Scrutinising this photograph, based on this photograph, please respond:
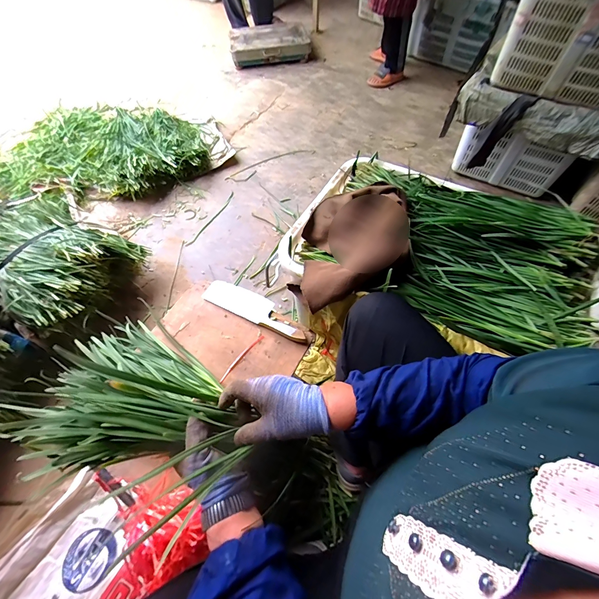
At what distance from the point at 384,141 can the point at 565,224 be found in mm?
1115

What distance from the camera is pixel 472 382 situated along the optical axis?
1.206ft

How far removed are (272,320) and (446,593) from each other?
0.547 m

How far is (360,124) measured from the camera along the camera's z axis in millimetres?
1662

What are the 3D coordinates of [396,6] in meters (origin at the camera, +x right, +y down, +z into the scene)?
(0.507, -1.522, 1.573)

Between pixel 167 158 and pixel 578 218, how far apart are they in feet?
4.799

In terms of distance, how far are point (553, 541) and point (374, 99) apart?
2.159 meters

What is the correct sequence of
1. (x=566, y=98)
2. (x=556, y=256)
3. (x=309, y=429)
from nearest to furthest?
1. (x=309, y=429)
2. (x=556, y=256)
3. (x=566, y=98)

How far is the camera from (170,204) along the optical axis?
133.6 centimetres

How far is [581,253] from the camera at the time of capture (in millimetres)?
670

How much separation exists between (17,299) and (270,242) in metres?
0.786

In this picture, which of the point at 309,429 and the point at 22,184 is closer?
the point at 309,429

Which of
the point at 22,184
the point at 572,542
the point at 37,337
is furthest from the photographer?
the point at 22,184

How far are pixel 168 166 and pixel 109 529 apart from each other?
1320 mm

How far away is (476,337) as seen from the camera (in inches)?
22.86

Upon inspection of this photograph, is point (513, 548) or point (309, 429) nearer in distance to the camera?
point (513, 548)

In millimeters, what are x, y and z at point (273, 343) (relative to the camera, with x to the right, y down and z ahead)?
(-59, 100, 693)

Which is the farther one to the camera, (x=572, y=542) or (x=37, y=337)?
(x=37, y=337)

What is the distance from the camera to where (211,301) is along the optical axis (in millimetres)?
756

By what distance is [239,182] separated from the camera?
140.0cm

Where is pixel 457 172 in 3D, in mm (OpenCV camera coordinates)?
(753, -606, 1440)

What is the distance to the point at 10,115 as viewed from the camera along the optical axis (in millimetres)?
1676

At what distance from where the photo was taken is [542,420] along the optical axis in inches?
9.20
